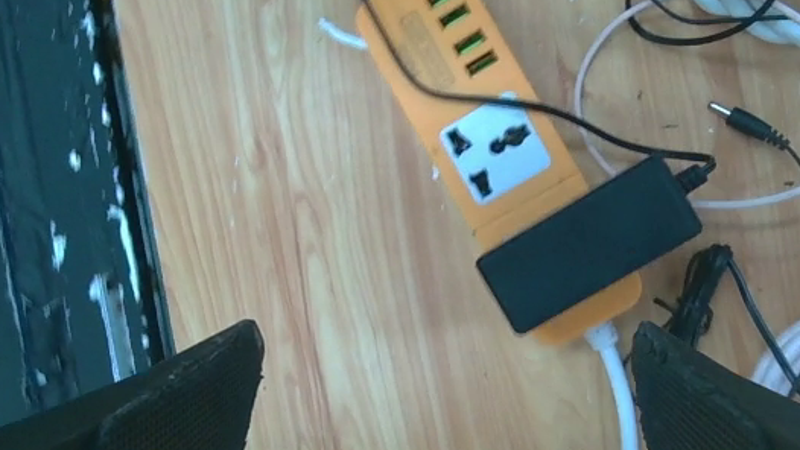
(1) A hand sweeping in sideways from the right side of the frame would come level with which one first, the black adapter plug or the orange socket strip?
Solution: the black adapter plug
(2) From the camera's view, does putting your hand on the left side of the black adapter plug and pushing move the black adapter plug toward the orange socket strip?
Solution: no
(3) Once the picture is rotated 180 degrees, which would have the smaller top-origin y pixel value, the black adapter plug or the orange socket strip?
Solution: the black adapter plug
